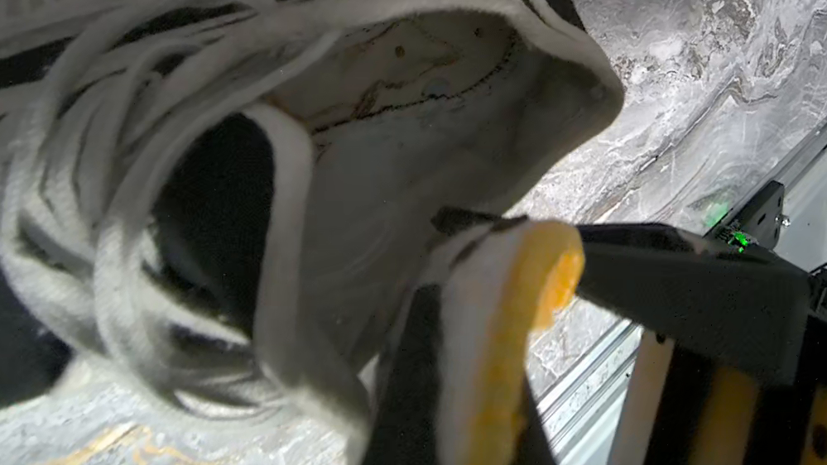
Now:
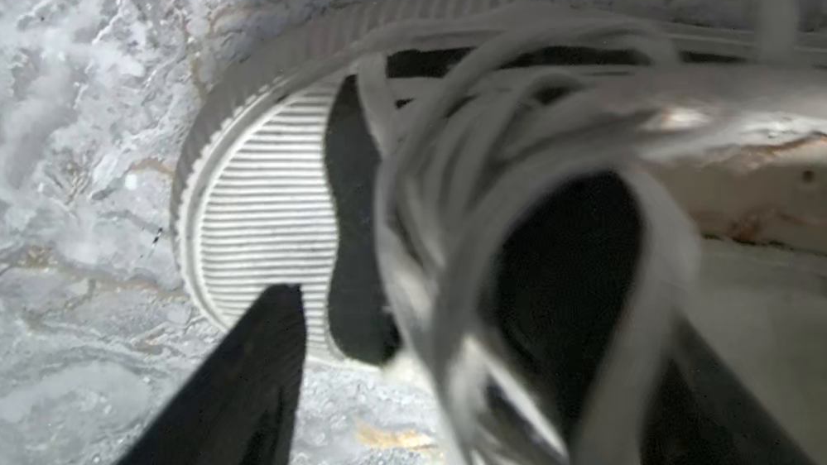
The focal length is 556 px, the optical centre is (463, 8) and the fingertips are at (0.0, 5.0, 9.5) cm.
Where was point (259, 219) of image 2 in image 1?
out of view
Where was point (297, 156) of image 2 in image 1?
out of view
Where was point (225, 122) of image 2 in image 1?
out of view
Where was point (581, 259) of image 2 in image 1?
[224, 193]
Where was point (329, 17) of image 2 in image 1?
out of view
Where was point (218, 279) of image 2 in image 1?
out of view
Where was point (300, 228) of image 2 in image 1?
out of view
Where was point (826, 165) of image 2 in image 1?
[408, 39]
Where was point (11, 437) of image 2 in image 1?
out of view
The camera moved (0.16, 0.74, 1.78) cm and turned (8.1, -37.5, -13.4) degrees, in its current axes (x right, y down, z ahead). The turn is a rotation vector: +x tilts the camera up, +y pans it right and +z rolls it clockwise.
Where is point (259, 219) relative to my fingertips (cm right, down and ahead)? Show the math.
In image 1: out of view, so can't triangulate
Depth: about 15.4 cm
Right of the camera: about -5.6 cm
Down from the camera: about 5.5 cm
Offset = (right, down, depth) - fingertips = (-5.6, 5.5, 15.4) - (0.0, 5.0, 9.5) = (-5.6, 0.5, 5.9) cm
Between the fingers? no
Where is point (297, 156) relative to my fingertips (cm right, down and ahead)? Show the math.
In image 1: out of view, so can't triangulate
Depth: about 14.7 cm
Right of the camera: about -4.4 cm
Down from the camera: about 3.7 cm
Offset = (right, down, depth) - fingertips = (-4.4, 3.7, 14.7) - (0.0, 5.0, 9.5) = (-4.4, -1.3, 5.2) cm
Between the fingers? no
